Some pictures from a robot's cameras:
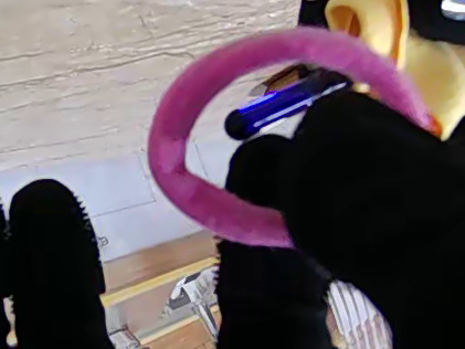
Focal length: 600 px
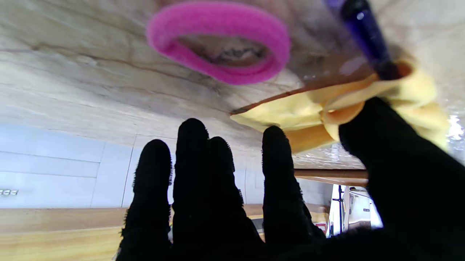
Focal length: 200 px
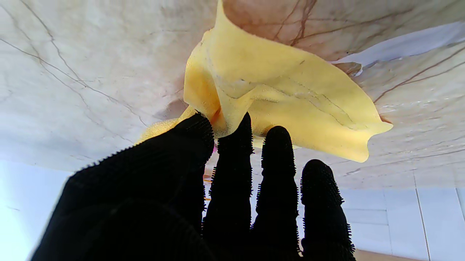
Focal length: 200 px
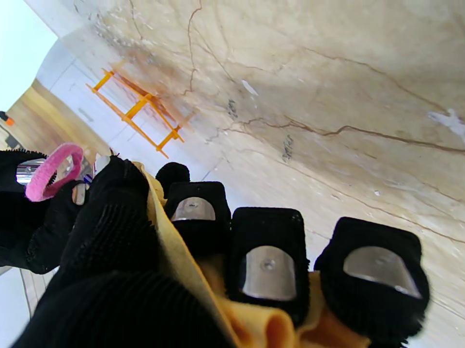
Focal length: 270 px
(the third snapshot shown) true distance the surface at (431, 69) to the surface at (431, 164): 18 centimeters
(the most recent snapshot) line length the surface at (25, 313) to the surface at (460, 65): 82 centimeters
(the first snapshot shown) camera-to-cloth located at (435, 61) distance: 15 centimeters
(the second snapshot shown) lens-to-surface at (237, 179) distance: 60 centimeters
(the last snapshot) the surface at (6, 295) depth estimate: 62 centimeters
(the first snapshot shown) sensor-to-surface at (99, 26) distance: 31 centimeters
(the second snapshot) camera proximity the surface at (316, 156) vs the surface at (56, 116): the surface at (56, 116)
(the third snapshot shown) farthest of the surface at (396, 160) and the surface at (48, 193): the surface at (48, 193)
